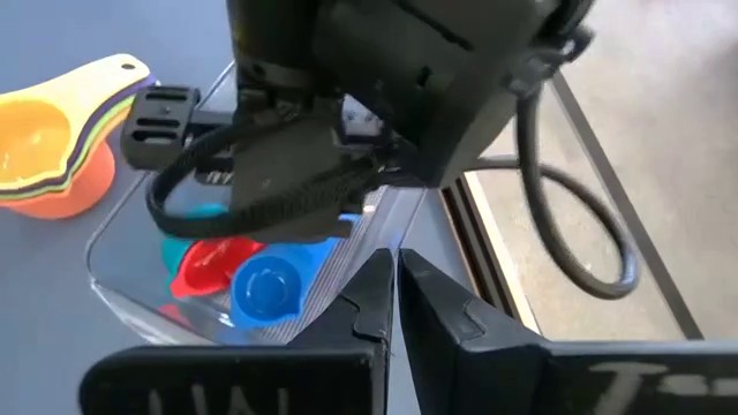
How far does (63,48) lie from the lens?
0.342m

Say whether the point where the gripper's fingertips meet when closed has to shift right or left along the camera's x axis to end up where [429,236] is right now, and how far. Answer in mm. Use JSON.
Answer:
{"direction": "right", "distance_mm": 42}

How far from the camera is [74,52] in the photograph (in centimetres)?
34.3

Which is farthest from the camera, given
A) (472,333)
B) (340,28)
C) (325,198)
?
(325,198)

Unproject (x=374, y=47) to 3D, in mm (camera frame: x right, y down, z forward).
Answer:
(2, -44, 104)

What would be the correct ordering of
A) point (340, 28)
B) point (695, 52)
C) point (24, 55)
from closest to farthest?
point (340, 28)
point (24, 55)
point (695, 52)

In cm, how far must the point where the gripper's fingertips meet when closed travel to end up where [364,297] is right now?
3.7

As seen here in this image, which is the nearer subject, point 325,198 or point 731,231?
point 325,198

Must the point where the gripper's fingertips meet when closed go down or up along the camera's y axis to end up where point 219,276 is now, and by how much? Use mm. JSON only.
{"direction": "down", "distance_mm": 29}

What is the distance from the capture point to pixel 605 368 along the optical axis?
3.4 cm

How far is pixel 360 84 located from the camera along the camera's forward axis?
114mm

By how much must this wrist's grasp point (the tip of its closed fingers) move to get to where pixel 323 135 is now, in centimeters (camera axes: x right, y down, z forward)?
(-2.9, -4.7, 4.6)

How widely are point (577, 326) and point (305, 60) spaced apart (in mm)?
1275

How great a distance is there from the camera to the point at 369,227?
1.029 ft

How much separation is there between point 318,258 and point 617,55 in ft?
5.921

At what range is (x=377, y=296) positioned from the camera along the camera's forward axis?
2.92 inches

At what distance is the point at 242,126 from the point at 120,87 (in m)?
0.174

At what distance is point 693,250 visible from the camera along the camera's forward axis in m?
1.298

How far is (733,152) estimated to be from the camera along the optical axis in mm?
1473

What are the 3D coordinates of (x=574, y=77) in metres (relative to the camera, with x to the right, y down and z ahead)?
(0.823, -0.508, 1.477)

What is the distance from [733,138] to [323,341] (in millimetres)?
2090

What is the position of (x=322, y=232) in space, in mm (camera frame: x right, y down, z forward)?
(-19, 11, 156)

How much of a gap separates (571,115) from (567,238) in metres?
0.489

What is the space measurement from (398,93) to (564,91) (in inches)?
62.67

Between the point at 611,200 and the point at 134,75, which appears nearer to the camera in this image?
the point at 134,75

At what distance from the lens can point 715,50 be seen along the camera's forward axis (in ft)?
5.445

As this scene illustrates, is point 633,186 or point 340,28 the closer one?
point 340,28
